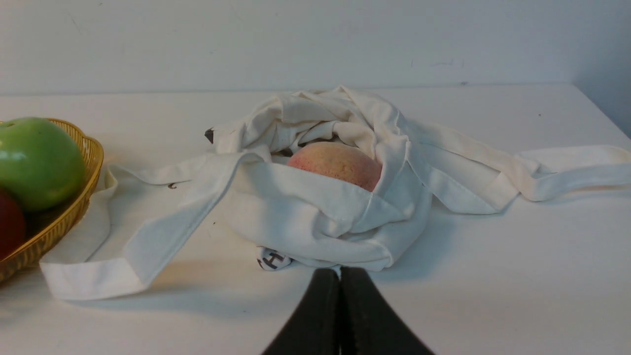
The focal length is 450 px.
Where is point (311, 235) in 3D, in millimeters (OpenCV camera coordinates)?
(-3, 37, 304)

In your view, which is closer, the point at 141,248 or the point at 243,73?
the point at 141,248

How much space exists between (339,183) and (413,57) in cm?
32.9

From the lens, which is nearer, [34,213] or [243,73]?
[34,213]

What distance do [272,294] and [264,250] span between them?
34 mm

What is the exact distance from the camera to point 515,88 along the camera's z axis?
58.7 cm

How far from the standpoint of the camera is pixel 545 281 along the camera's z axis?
32.2 centimetres

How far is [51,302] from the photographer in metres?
0.308

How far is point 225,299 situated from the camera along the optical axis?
1.021ft

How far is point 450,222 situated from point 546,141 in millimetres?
188

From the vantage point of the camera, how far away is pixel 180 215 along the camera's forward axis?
265 mm

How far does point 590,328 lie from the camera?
0.936 feet

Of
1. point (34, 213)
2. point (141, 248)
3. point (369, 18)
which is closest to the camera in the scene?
point (141, 248)

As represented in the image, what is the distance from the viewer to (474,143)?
1.472ft

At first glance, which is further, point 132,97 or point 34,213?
point 132,97

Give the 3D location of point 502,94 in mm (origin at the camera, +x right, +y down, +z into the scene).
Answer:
(238, -112, 572)

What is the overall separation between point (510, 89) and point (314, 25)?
268 millimetres

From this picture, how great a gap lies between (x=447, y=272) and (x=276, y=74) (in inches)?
13.93

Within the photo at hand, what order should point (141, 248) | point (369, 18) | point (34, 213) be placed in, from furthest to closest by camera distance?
point (369, 18)
point (34, 213)
point (141, 248)

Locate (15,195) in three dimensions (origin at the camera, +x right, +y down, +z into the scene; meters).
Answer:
(-0.228, 0.010, 0.341)

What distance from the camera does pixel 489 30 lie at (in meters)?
0.549

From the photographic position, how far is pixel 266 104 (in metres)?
0.410

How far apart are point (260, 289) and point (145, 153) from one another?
0.735 feet
